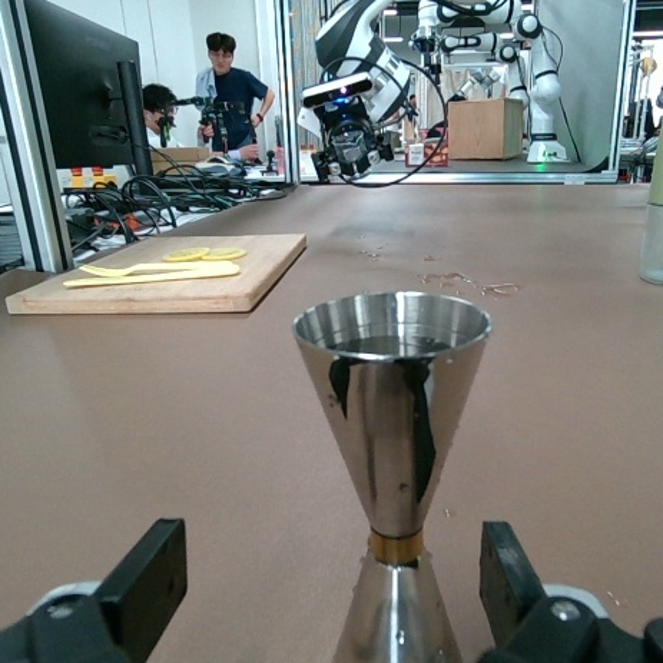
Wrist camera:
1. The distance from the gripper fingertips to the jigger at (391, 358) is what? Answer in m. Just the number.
0.078
